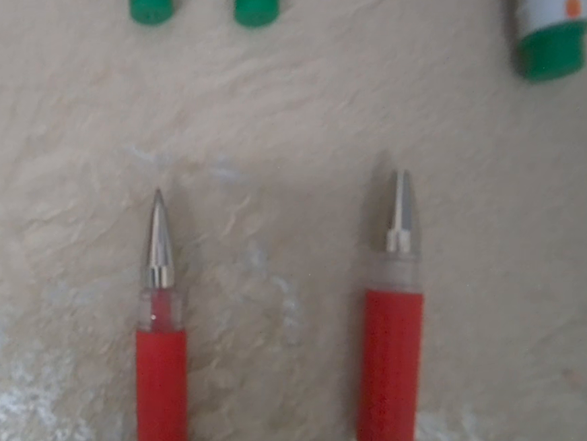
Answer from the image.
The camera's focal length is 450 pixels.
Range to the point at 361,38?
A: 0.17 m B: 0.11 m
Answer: B
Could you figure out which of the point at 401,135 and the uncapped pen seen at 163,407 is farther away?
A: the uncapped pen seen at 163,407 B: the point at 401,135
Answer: B
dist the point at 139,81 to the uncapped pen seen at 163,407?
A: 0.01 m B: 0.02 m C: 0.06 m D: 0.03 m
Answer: C
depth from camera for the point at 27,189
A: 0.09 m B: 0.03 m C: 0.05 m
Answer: A
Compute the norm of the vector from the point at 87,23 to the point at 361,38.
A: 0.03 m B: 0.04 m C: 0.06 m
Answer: C
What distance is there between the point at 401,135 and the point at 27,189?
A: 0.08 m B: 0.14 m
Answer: A
